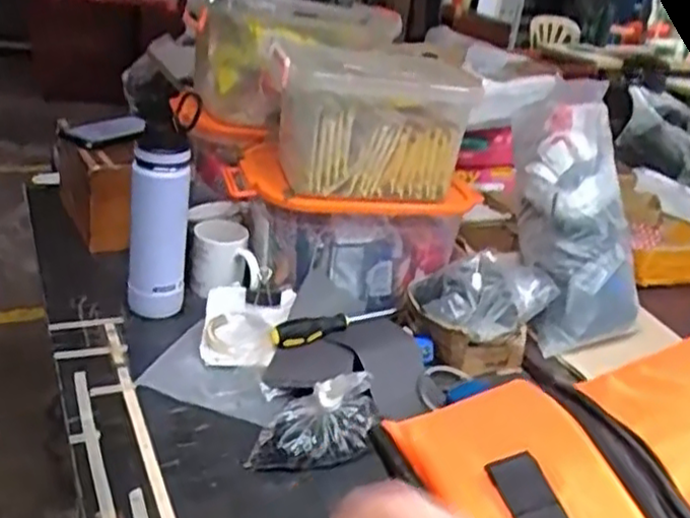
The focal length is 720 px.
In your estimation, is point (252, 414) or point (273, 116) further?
point (273, 116)

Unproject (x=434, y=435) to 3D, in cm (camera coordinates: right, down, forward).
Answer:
(5.2, 10.3, 41.7)

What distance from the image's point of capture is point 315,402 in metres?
0.790

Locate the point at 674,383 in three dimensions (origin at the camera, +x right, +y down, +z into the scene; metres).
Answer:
(0.201, 0.076, 0.436)

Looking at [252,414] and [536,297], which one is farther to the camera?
[536,297]

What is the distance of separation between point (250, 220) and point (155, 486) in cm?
50.2

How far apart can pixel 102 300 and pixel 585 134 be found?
0.731m

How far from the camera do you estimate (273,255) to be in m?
1.011

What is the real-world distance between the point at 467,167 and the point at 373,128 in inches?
16.70

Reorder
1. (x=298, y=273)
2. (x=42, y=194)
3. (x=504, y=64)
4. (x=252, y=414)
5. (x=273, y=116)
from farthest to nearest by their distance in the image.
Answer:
1. (x=504, y=64)
2. (x=42, y=194)
3. (x=273, y=116)
4. (x=298, y=273)
5. (x=252, y=414)

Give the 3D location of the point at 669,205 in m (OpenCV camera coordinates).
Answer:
(0.783, -0.129, 1.729)

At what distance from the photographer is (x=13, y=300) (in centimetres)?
253.0

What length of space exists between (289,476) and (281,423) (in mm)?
57

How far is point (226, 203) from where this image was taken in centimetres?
115.4

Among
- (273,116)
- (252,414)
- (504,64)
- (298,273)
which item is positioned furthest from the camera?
(504,64)

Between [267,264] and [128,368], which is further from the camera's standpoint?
[267,264]

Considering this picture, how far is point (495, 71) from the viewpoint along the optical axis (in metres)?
1.448

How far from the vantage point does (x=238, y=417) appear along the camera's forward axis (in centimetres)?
81.9

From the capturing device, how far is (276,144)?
1079mm

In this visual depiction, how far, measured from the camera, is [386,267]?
42.06 inches

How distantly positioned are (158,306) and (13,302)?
71.32 inches

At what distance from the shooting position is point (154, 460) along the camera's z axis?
2.466ft

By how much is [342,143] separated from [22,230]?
197.2 centimetres
